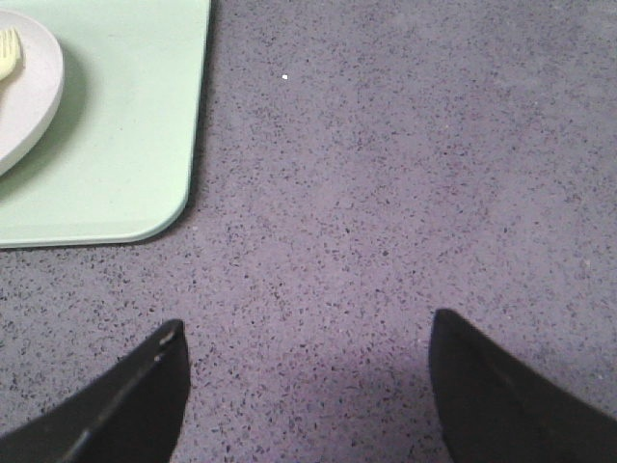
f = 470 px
If this photo were cropped to just its right half, would most of the fork near (13, 52) survive the crop? No.
Suppose the fork near (13, 52) gets flicked horizontally so it leaves the picture as soon as possible. Does it go left or right? Left.
Which half of the photo could be discarded by mistake without losing the part of the plate near (31, 92), left or right? Right.
